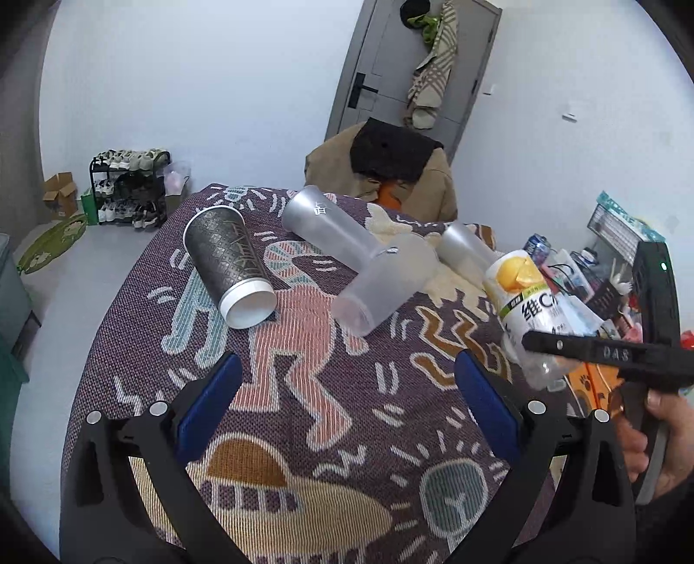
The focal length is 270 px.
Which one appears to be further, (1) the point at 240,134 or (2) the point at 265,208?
(1) the point at 240,134

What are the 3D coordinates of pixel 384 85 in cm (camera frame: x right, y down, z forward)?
(22.6, -117.4, 130.9)

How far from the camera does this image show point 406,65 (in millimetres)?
1217

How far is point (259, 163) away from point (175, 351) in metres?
1.62

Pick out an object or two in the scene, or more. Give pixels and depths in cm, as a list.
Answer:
- longer frosted tumbler (329, 226): 39.0 cm
- frosted cup (382, 282): 31.4 cm
- dark paper cup (229, 269): 25.3 cm

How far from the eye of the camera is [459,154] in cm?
158.9

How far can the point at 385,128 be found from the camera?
910mm

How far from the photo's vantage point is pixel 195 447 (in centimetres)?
6.2

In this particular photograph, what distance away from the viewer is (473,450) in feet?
0.72

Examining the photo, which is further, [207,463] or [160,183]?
[160,183]

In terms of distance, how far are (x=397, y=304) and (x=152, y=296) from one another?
1.006 feet

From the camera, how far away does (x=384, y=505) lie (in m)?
0.17

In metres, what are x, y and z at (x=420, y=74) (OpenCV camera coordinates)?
(0.441, -1.219, 1.213)

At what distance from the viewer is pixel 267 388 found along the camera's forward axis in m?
0.23

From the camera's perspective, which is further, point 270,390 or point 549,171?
point 549,171

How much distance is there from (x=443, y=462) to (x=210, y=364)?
25.3 centimetres

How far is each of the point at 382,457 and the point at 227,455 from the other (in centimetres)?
13.8

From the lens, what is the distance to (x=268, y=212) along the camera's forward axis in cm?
45.0
